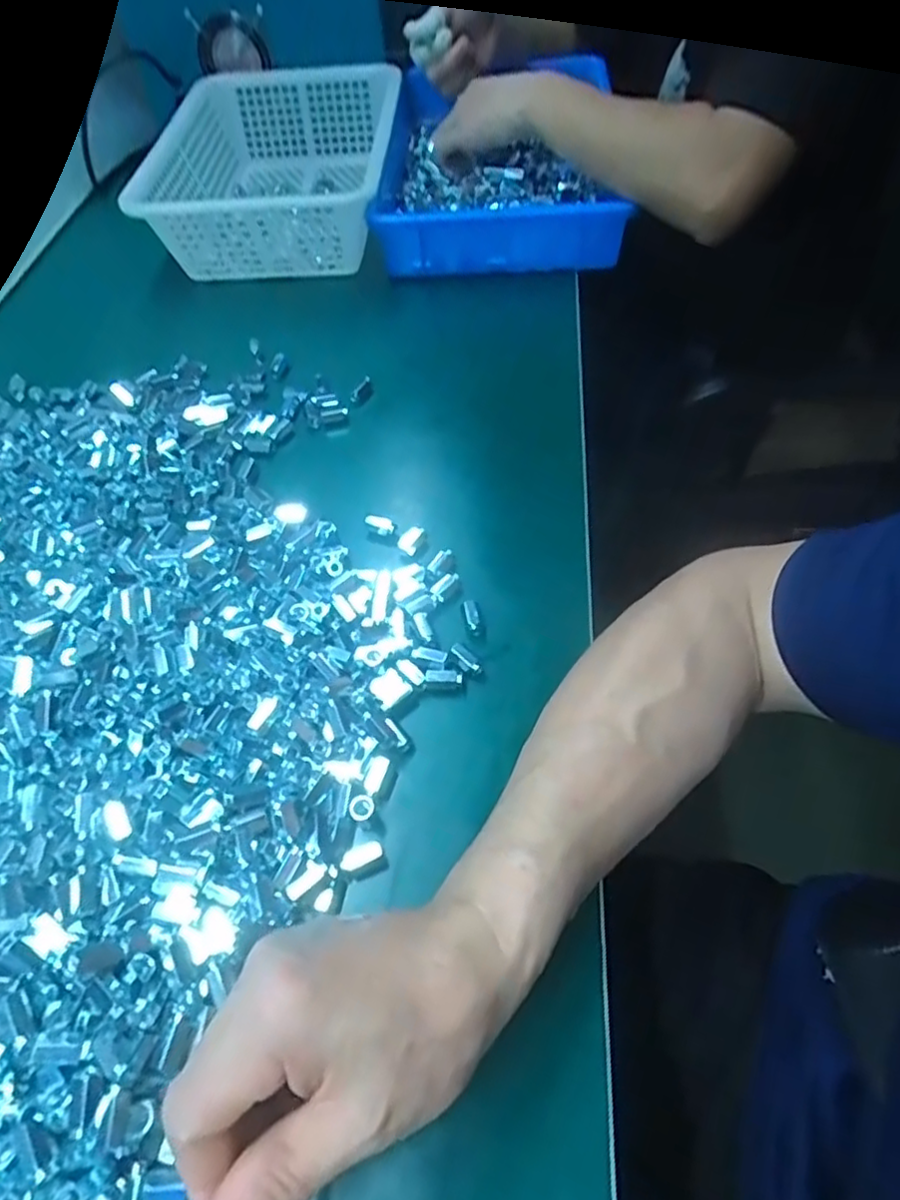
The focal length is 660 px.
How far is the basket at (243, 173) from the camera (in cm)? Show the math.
Opposite edges: (123, 187), (377, 187)
True span ≈ 25.8 cm
Span in pixels = 377 - 123 = 254 px
Distance = focal length × true span / span in pixels = 660 × 25.8 / 254 = 67.0 cm
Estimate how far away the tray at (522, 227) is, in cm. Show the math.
Opposite edges: (367, 212), (632, 212)
True span ≈ 26.4 cm
Span in pixels = 632 - 367 = 265 px
Distance = focal length × true span / span in pixels = 660 × 26.4 / 265 = 65.8 cm
